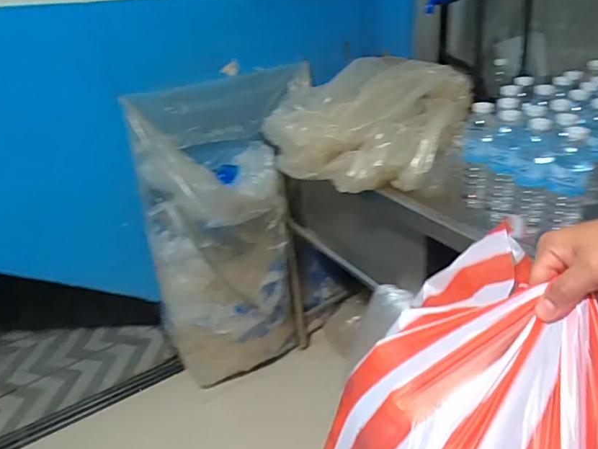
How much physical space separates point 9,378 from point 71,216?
747 millimetres

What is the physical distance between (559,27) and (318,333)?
1309mm

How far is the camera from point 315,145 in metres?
0.989

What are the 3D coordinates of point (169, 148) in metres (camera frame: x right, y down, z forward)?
(-0.349, -0.215, 1.314)

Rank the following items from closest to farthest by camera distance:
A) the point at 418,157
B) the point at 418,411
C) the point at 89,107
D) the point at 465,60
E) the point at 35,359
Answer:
the point at 418,411 → the point at 418,157 → the point at 89,107 → the point at 465,60 → the point at 35,359

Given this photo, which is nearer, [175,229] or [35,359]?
[175,229]

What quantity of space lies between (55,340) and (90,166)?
2.828 feet

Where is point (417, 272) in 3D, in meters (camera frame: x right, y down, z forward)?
(0.279, 0.110, 1.055)

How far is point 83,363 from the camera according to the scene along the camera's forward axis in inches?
73.97

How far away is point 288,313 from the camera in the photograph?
1.609 meters

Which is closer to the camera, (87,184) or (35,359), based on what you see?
(87,184)

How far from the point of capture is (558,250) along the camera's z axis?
0.331 meters

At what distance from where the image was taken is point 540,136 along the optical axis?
0.707 meters

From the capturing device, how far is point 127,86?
4.485 feet

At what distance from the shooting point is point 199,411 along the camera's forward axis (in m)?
1.699

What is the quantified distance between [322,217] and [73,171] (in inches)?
28.27

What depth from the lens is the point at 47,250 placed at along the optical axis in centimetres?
144.7

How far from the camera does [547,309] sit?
0.325 m

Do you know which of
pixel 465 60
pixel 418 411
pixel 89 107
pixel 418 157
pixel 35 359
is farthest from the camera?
pixel 35 359

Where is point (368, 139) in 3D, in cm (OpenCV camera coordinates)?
(15.3, -18.6, 97.3)

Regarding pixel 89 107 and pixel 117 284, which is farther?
pixel 117 284

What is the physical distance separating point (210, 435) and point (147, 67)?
4.018ft

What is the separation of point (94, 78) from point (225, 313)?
0.757 metres
